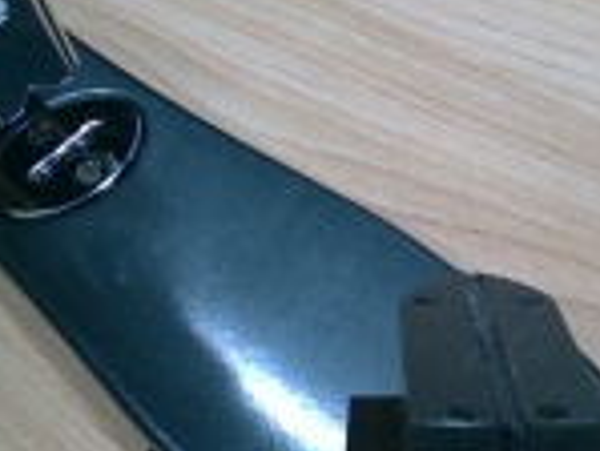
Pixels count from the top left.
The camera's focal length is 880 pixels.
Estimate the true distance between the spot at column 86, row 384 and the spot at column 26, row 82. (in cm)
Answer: About 4.7 centimetres
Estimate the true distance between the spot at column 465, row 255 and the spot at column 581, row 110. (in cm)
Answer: About 3.8 centimetres
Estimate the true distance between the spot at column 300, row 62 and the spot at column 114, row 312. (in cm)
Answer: About 7.2 centimetres
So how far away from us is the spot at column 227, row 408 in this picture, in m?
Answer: About 0.117 metres
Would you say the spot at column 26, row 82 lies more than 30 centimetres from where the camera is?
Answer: No
